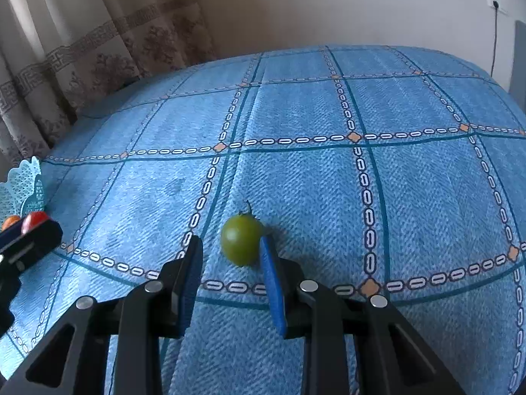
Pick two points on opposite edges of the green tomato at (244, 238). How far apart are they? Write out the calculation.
True span ≈ 2.9 cm
Opposite edges: (225, 256), (261, 223)
Span in pixels = sqrt((261 - 225)^2 + (256 - 223)^2) = 49 px
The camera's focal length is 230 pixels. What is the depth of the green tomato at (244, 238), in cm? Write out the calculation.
Depth = focal length * true span / span in pixels = 230 * 2.9 / 49 = 13.6 cm
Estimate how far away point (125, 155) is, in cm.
26.1
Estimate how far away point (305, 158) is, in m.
0.185
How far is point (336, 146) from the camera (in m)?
0.182
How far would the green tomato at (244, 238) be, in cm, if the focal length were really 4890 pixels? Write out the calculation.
Depth = focal length * true span / span in pixels = 4890 * 2.9 / 49 = 289.4 cm
